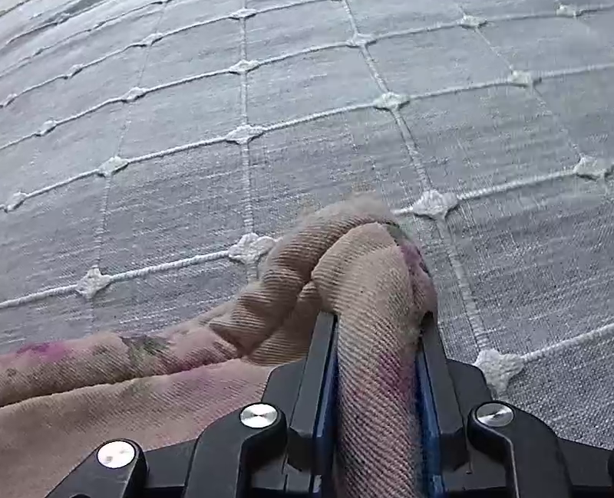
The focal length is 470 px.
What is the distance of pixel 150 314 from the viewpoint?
175 millimetres

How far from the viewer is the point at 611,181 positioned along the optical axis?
0.16 m

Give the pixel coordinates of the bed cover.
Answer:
(453, 48)

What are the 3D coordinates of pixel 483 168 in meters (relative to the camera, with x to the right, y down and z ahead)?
(0.073, -0.033, 0.184)

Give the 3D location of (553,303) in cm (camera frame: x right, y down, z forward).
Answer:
(8.2, 2.0, 14.3)

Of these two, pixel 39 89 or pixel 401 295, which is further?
pixel 39 89

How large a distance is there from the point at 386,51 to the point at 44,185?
0.21 metres

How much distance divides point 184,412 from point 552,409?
11.0 centimetres

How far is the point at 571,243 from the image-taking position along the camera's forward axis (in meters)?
0.15

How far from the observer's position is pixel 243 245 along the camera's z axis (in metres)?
0.18

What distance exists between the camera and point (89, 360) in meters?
0.14

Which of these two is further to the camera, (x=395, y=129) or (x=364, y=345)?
(x=395, y=129)

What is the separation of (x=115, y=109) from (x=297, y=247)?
198 mm

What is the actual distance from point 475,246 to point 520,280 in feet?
0.07

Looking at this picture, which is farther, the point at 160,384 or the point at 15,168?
the point at 15,168

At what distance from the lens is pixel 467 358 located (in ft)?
0.46

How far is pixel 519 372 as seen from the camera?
5.25 inches

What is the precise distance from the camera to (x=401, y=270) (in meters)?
0.11
